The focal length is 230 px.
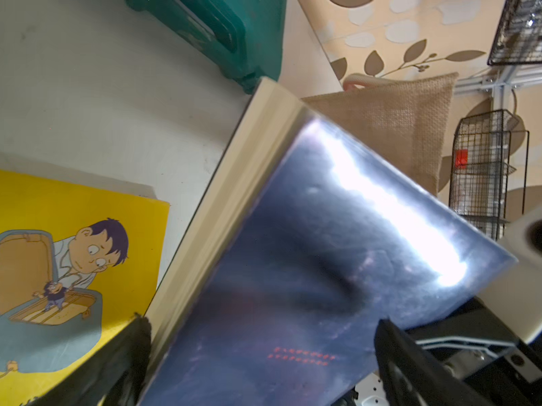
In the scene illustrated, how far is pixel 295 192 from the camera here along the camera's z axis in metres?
0.071

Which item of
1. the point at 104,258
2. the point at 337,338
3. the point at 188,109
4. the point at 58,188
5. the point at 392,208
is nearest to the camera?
the point at 392,208

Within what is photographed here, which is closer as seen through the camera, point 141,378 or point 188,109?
point 141,378

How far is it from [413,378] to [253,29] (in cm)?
31.3

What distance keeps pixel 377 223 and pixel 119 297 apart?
214 mm

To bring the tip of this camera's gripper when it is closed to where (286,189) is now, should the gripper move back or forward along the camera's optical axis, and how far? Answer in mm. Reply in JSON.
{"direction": "back", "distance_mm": 26}

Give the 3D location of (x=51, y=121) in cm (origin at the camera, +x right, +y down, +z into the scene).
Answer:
(-16.0, -5.6, 15.9)

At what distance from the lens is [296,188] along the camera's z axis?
7.1 centimetres

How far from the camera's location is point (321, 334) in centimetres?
11.2

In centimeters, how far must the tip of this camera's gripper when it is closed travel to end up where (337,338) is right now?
4.6

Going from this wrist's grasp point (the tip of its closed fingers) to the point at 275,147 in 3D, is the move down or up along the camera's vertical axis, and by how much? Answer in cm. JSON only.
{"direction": "up", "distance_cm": 6.5}

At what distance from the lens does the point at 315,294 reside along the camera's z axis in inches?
3.82

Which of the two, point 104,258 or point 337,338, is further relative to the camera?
point 104,258

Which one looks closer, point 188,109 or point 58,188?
point 58,188

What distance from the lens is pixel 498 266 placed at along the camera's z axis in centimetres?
13.0

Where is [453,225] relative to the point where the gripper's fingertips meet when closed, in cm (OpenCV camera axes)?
(8.3, -4.1, 0.6)

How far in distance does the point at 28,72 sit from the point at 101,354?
18.6cm

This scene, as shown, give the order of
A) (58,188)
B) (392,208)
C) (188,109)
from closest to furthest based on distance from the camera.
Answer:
(392,208), (58,188), (188,109)

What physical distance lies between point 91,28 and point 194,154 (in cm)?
13.1

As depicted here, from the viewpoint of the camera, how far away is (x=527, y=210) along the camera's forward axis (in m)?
0.622

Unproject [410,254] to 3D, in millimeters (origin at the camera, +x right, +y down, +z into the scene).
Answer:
(62, 22, 103)

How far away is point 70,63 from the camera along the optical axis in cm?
16.5

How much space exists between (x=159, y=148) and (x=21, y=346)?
0.567 ft

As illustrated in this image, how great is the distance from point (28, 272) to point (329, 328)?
194 millimetres

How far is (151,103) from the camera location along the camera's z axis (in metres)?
0.220

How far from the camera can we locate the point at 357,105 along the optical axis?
281 millimetres

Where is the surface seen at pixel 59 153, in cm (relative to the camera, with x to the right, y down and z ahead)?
(-15.9, -3.5, 16.4)
